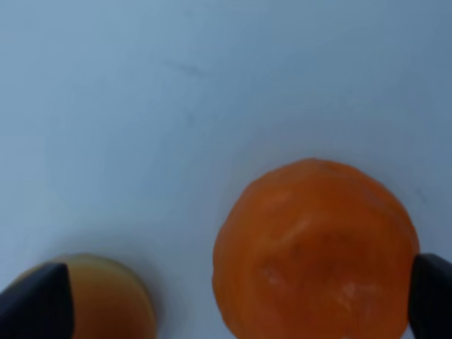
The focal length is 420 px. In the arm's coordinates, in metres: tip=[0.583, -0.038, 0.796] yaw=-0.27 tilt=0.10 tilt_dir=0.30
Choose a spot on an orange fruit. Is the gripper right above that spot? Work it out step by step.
Orange fruit: at (317, 247)
Going straight down, the gripper lands at: (232, 238)
Offset right in the image ≈ 0.024 m
Offset up in the image ≈ 0.004 m
Image right, in the arm's axes = (cos(yaw), sin(yaw)) = (cos(-0.27), sin(-0.27)) = (0.964, -0.267)
Image up, in the arm's axes = (-sin(yaw), cos(yaw)) = (0.267, 0.964)
Move = offset right × image right + offset up × image up = 0.024 × (0.964, -0.267) + 0.004 × (0.267, 0.964) = (0.024, -0.003) m
Target = tip + move = (0.583, -0.038) + (0.024, -0.003) = (0.607, -0.041) m
Length of the move = √(0.024² + (-0.003)²) = 0.024 m
Lined up (within 0.02 m)? 0.024 ≥ 0.02, so no
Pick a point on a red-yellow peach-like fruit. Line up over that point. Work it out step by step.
Red-yellow peach-like fruit: at (99, 297)
Going straight down, the gripper lands at: (232, 238)
Offset right in the image ≈ -0.048 m
Offset up in the image ≈ -0.028 m
Image right, in the arm's axes = (cos(yaw), sin(yaw)) = (cos(-0.27), sin(-0.27)) = (0.964, -0.267)
Image up, in the arm's axes = (-sin(yaw), cos(yaw)) = (0.267, 0.964)
Move = offset right × image right + offset up × image up = -0.048 × (0.964, -0.267) + (-0.028) × (0.267, 0.964) = (-0.054, -0.014) m
Target = tip + move = (0.583, -0.038) + (-0.054, -0.014) = (0.529, -0.052) m
Length of the move = √((-0.054)² + (-0.014)²) = 0.056 m
Already lined up (within 0.02 m)? 0.056 ≥ 0.02, so no
